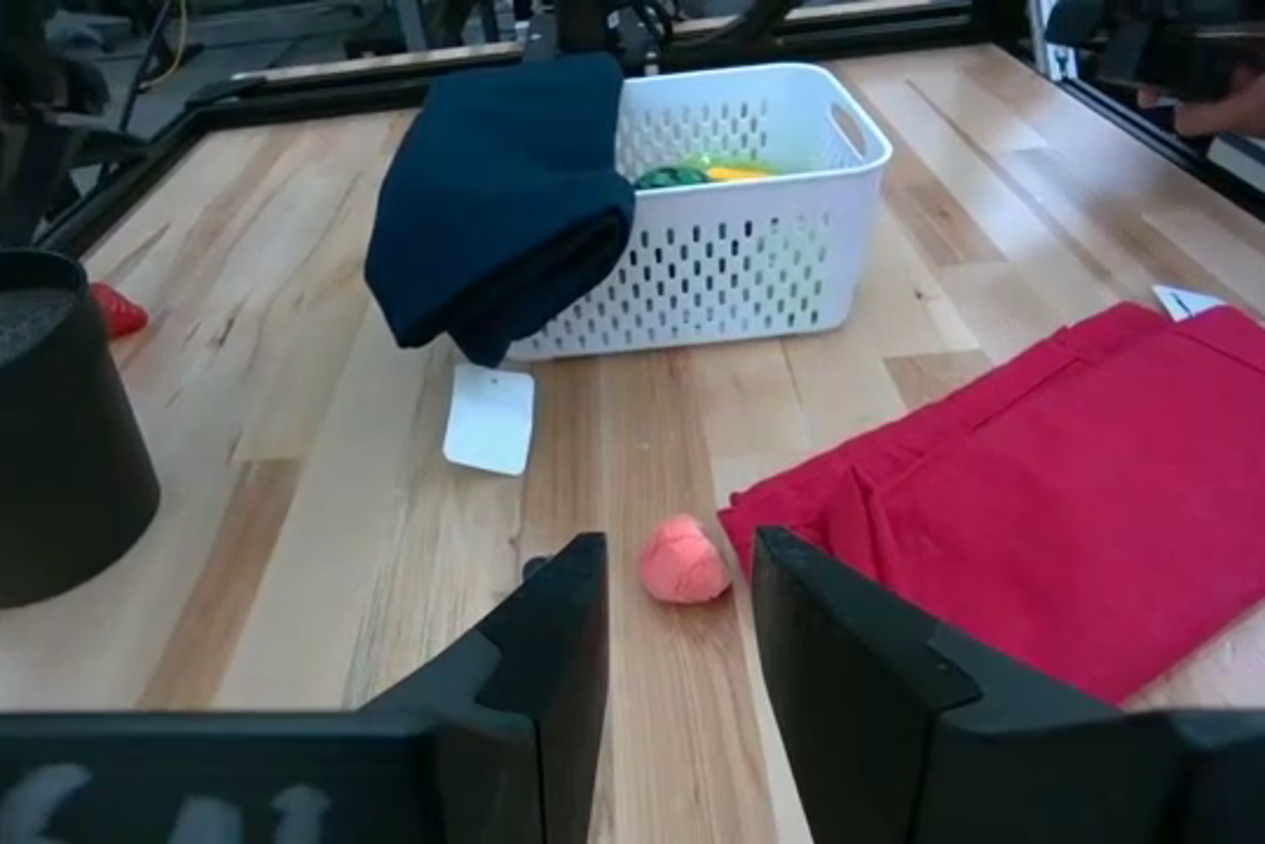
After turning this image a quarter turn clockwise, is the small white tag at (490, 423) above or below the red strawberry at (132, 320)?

Below.

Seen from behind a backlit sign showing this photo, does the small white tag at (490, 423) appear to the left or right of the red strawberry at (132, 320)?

Left.

